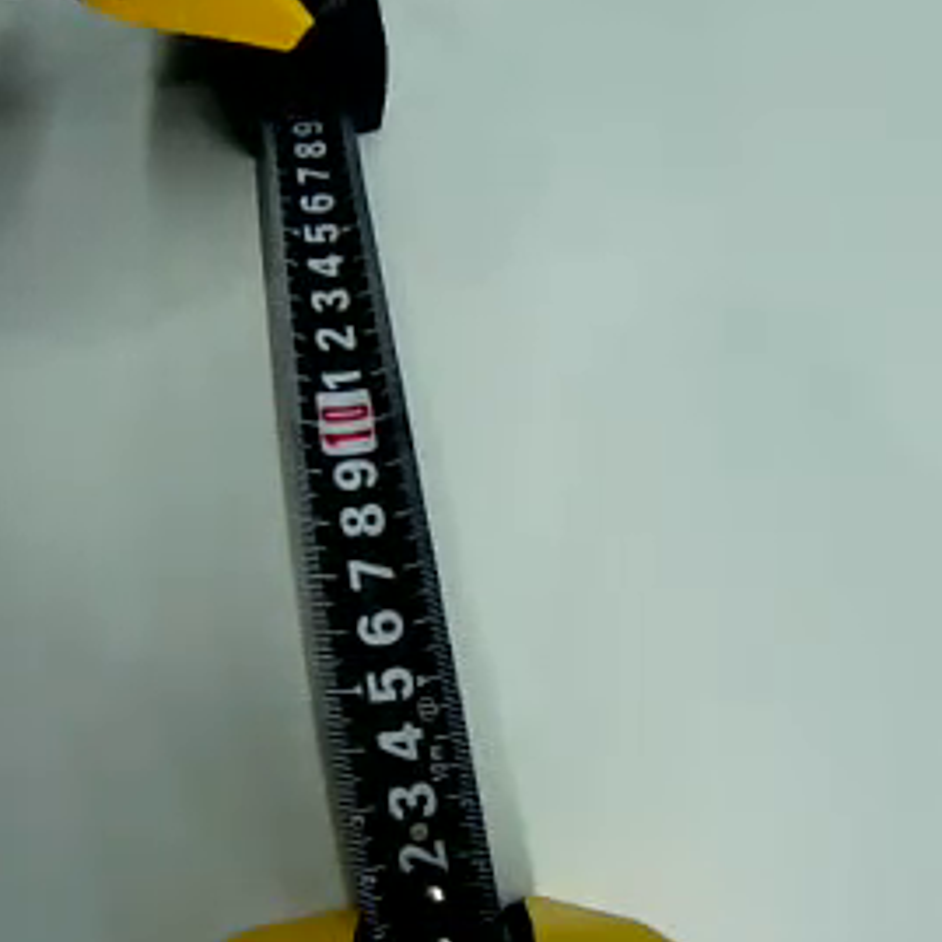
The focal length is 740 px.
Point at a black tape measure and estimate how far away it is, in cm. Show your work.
Pixel: (379, 653)
Edge pixels: (300, 558), (427, 535)
Apparent size = sqrt((427 - 300)^2 + (558 - 535)^2) = 129 px
Actual size ≈ 2.2 cm
Depth = focal length * actual size / apparent size = 740 * 2.2 / 129 = 12.6 cm
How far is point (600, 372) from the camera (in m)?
0.154
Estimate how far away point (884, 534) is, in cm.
14.3
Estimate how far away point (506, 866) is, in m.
0.128
